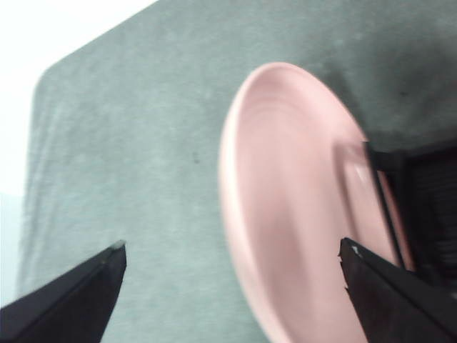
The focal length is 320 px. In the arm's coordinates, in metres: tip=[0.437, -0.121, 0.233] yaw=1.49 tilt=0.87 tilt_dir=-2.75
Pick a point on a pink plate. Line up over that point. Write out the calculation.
Pink plate: at (298, 193)
Going straight down, the gripper lands at: (253, 254)
Error right in the picture ≈ -0.005 m (measured parallel to the ground, though from here the point appears right of the landing spot)
Error up in the picture ≈ 0.054 m
Picture right, in the arm's axes = (cos(yaw), sin(yaw)) = (cos(1.49), sin(1.49)) = (0.081, 0.997)
Picture up, in the arm's axes = (-sin(yaw), cos(yaw)) = (-0.997, 0.081)
Move = error right * picture right + error up * picture up = -0.005 * (0.081, 0.997) + 0.054 * (-0.997, 0.081) = (-0.054, -0.001) m
Goal = tip + move = (0.437, -0.121) + (-0.054, -0.001) = (0.383, -0.122) m
Distance to move = sqrt((-0.054)^2 + (-0.001)^2) = 0.054 m
Lined up to begin with (within 0.02 m)? 0.054 >= 0.02, so no
